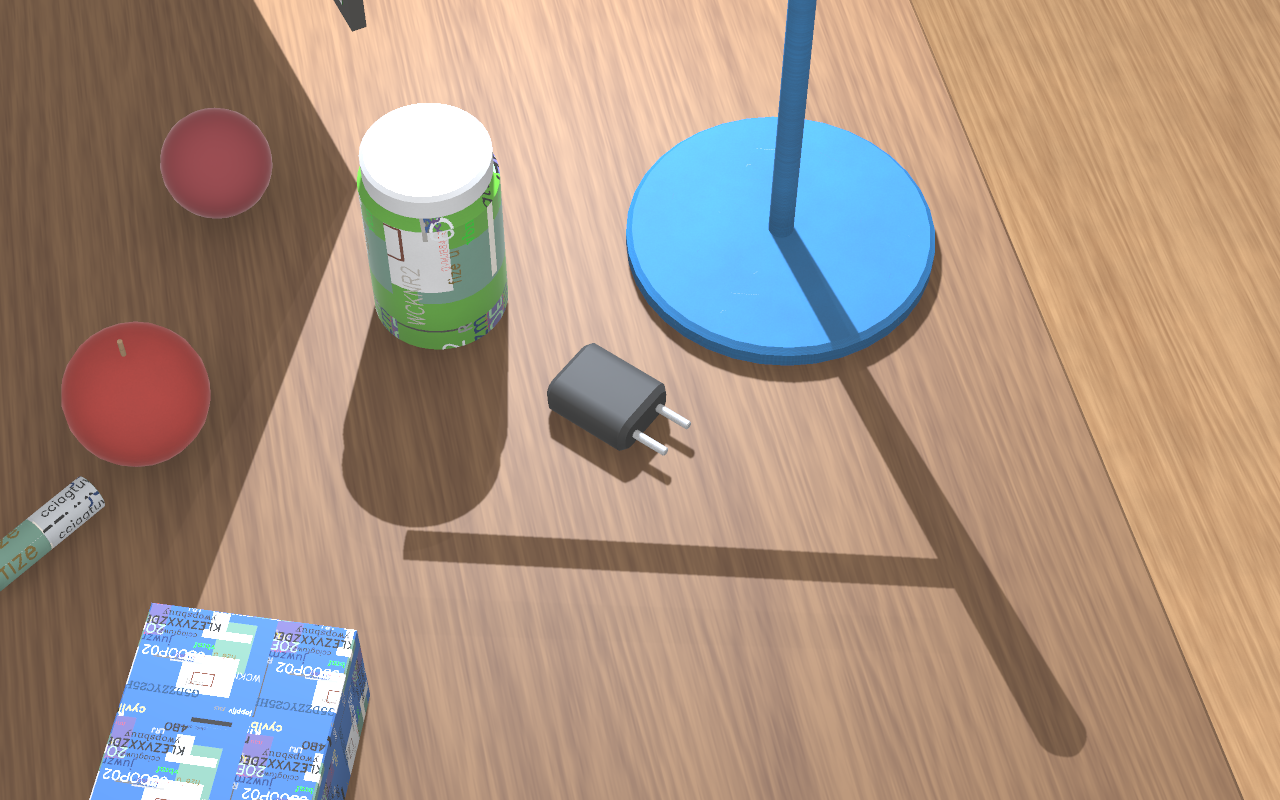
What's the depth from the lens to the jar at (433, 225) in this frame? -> 1.002 metres
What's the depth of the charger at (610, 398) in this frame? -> 1.041 metres
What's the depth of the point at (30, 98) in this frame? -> 1.180 metres
